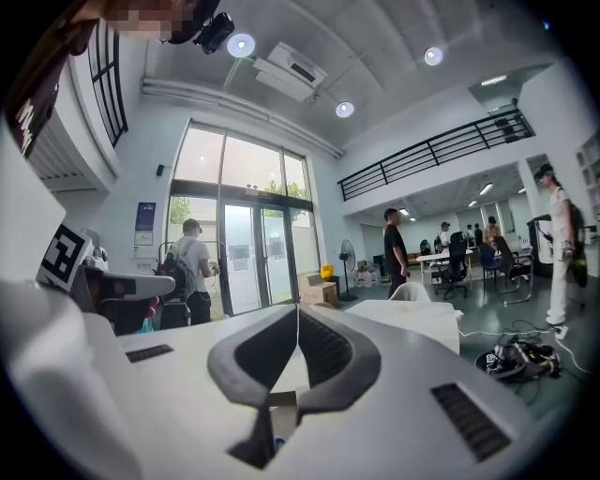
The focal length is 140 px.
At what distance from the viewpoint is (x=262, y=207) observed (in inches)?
119.52

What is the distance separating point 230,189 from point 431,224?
22.726 feet

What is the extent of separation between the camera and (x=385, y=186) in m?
3.240

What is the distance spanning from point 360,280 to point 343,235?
54.53 inches

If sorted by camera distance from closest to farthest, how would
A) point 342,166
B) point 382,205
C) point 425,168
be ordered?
point 425,168
point 382,205
point 342,166

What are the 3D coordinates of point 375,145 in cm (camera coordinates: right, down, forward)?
(217.6, -266.1, 342.3)

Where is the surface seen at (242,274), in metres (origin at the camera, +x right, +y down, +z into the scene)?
(-1.117, 0.715, 2.526)

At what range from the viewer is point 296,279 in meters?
3.169

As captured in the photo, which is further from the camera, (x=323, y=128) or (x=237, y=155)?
(x=323, y=128)

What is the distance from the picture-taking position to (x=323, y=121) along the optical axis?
3.883 meters

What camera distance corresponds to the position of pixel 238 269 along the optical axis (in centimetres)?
249.9

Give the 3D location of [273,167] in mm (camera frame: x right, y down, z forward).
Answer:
(-730, -1833, 3466)

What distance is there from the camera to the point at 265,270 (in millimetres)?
2804

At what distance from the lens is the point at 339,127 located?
4086mm

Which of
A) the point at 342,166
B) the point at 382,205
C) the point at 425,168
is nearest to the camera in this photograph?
the point at 425,168

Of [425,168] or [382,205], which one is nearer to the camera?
[425,168]

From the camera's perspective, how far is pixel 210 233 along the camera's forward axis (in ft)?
7.534

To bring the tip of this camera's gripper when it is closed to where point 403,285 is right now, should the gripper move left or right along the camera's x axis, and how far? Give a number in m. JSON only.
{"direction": "right", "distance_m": 0.902}

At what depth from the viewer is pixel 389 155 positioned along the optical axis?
313.5 cm

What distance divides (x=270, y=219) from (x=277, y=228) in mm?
244

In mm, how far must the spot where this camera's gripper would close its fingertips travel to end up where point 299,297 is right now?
3263

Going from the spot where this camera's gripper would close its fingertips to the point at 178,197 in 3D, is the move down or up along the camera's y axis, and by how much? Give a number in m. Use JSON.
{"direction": "up", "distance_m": 0.756}

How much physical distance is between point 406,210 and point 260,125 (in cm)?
500.8

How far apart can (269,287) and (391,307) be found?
246.6 centimetres

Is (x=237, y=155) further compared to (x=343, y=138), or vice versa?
(x=343, y=138)

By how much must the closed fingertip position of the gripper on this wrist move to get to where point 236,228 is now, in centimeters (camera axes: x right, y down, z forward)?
(-125.2, -21.9, 251.4)

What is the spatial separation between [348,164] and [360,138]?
0.952 m
